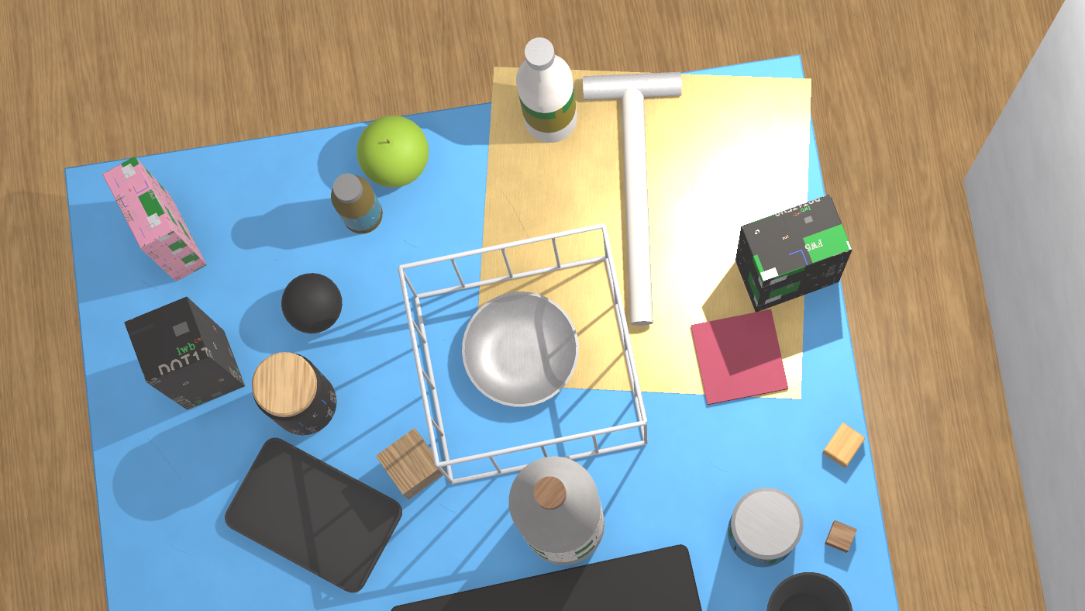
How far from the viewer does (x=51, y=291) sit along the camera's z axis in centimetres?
309.5

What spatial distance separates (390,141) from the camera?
2244mm

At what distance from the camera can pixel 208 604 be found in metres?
2.227

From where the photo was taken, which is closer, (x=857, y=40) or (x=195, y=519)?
(x=195, y=519)

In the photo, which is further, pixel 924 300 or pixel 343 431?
pixel 924 300

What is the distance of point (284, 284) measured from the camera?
2.295 m

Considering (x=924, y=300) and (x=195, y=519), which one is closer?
(x=195, y=519)

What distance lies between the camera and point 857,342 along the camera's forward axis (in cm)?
301.4

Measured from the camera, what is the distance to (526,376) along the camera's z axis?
2.254 meters

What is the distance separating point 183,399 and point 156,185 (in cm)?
23.4

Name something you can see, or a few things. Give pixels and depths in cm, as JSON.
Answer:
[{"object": "tile", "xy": [739, 357], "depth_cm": 224.4}, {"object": "can", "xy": [765, 526], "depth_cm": 210.2}]

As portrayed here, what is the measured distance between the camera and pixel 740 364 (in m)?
2.242

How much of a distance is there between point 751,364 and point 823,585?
258 mm

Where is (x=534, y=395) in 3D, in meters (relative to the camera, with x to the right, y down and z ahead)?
(-0.009, 0.098, 2.240)

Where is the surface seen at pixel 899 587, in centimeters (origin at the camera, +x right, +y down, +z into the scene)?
(51.2, 40.4, 293.9)

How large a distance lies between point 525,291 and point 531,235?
7.4 cm

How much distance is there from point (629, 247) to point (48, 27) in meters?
1.314

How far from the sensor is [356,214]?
2219 mm
